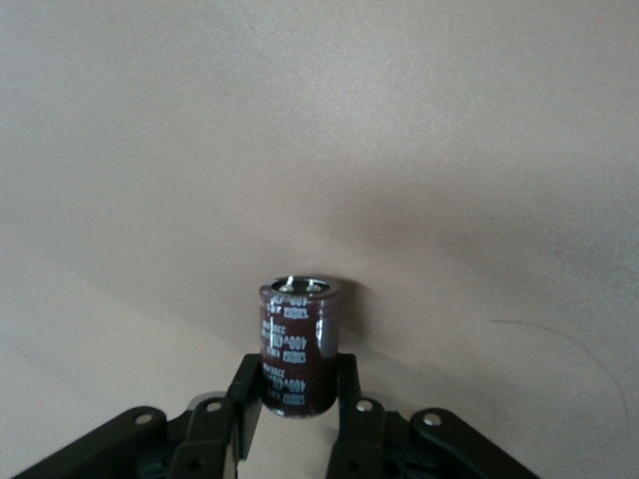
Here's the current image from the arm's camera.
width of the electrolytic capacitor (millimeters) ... 29
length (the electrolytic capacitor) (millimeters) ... 53
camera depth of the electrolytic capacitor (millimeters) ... 136
